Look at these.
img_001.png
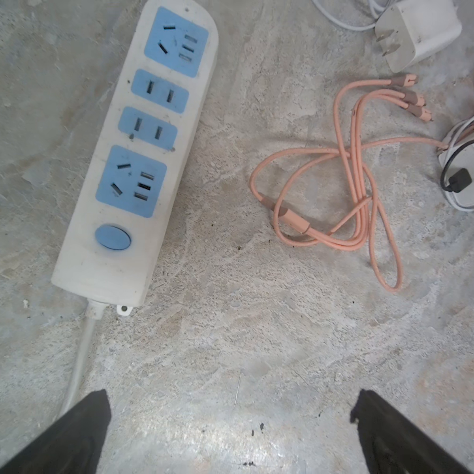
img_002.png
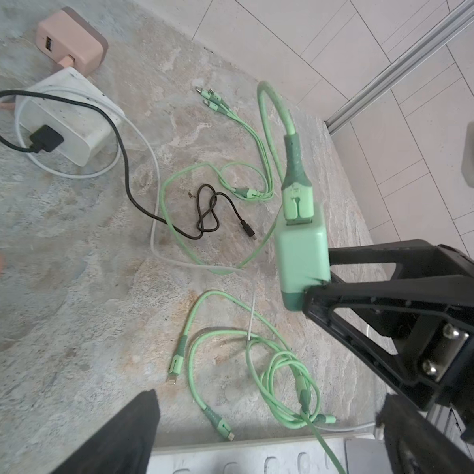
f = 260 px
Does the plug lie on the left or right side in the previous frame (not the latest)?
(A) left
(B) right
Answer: B
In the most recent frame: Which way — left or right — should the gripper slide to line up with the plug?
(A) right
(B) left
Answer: B
